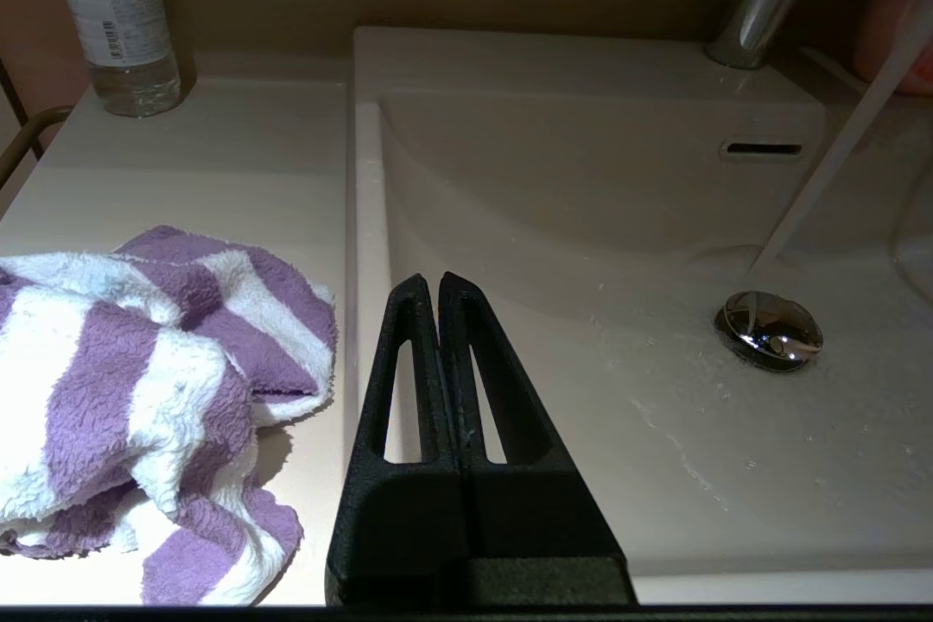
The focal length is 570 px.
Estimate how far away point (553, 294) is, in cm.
39.5
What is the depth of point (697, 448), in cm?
31.9
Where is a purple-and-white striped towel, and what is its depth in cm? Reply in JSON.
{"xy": [62, 406], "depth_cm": 17.6}
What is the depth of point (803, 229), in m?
0.45
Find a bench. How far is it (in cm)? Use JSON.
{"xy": [218, 164], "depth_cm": 40.2}
